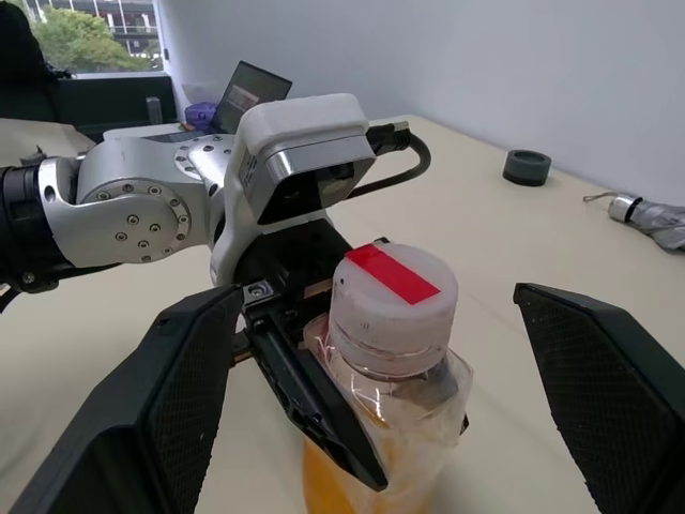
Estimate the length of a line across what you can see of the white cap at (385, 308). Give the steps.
Actual size ≈ 3.9 cm
Edges: (332, 302), (453, 316)
Size in pixels = √((453 − 332)² + (316 − 302)²) = 122 px
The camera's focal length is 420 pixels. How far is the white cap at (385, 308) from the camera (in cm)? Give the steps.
Depth = focal length × actual size / size in pixels = 420 × 3.9 / 122 = 13.4 cm
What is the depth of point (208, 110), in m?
1.15
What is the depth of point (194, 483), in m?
0.07
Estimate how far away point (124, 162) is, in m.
0.21
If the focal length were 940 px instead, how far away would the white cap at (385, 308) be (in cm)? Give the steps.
Depth = focal length × actual size / size in pixels = 940 × 3.9 / 122 = 30.0 cm
